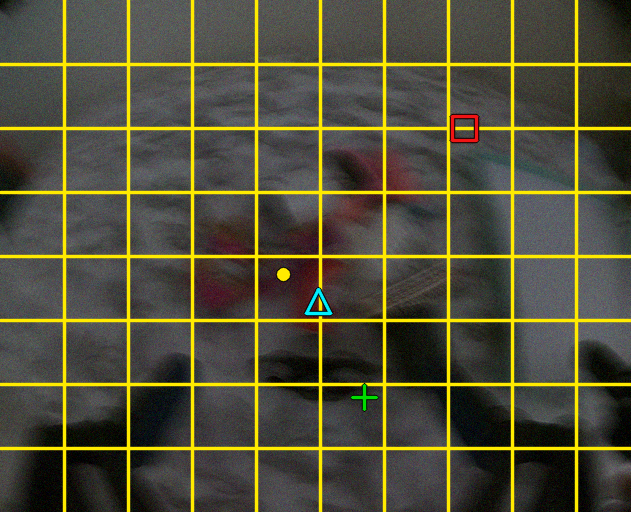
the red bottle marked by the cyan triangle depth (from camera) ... 18 cm.
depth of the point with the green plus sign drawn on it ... 17 cm.
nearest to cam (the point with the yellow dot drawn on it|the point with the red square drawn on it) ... The point with the yellow dot drawn on it.
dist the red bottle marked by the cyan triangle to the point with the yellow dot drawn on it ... 3 cm.
